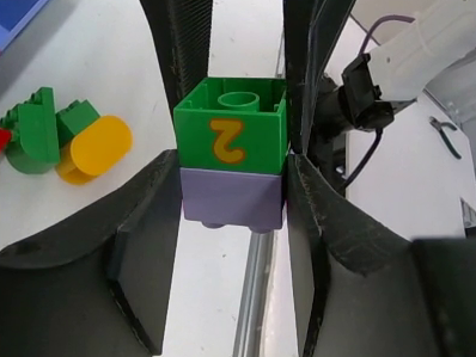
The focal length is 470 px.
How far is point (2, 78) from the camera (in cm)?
38.7
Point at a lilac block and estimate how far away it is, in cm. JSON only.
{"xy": [218, 196], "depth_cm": 14.4}
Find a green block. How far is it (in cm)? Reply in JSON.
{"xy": [231, 118], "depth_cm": 13.4}
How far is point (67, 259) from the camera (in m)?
0.06
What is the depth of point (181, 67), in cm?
14.7
